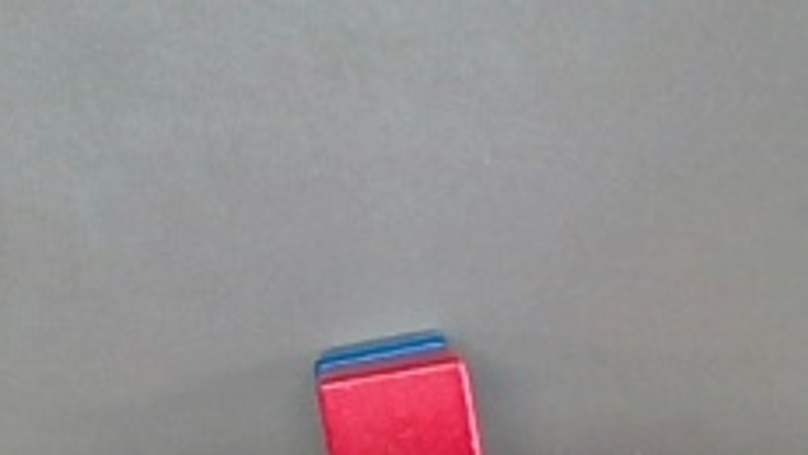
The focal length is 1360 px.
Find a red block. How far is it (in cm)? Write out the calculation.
Location: (397, 421)
Opposite edges: (331, 452), (479, 425)
Span in the image = sqrt((479 - 331)**2 + (452 - 425)**2) = 150 px
Actual span ~ 5.0 cm
Distance = focal length * actual span / span in the image = 1360 * 5.0 / 150 = 45.3 cm
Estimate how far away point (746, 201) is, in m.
0.53
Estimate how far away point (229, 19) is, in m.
0.53
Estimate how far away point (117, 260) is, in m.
0.54
